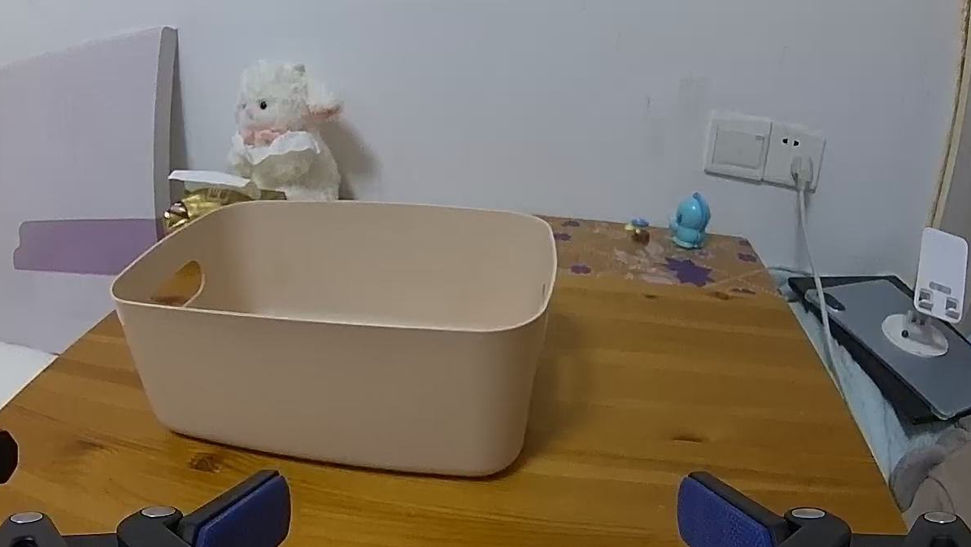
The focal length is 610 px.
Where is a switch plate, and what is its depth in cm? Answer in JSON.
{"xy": [791, 141], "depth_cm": 74.8}
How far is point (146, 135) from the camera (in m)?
0.77
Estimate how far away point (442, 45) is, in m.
0.75
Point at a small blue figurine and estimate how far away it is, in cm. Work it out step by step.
Position in the image: (692, 214)
Endpoints: (684, 248), (697, 192)
Size in pixels = √((697 - 684)² + (248 - 192)²) = 57 px
Physical size ≈ 7.5 cm
Distance = focal length × physical size / size in pixels = 610 × 7.5 / 57 = 80.3 cm
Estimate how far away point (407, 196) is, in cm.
86.3
